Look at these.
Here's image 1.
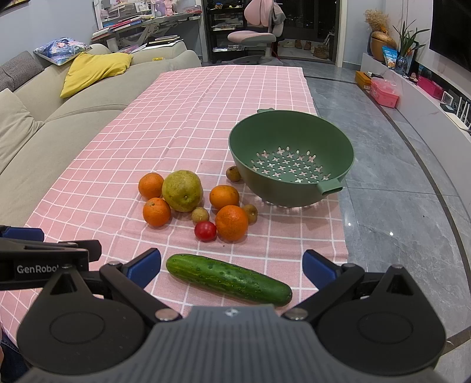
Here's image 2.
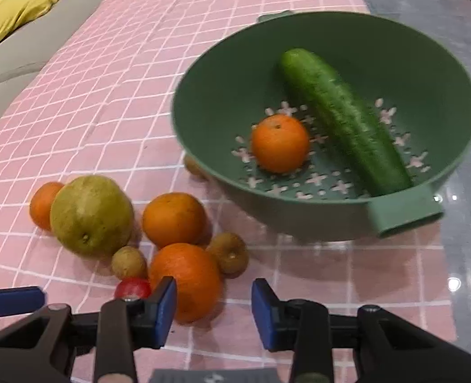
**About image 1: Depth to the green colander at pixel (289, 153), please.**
Approx. 16.5 inches.

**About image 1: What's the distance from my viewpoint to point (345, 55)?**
Approx. 84.0 inches.

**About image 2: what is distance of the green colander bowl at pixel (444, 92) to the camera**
Approx. 7.5 inches.

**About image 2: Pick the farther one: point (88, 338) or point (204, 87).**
Point (204, 87).

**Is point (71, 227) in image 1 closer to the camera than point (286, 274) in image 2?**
No.

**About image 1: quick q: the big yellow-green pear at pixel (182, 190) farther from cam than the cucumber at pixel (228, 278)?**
Yes.

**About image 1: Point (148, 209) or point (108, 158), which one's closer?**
Point (148, 209).

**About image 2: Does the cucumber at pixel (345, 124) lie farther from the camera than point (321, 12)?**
No.

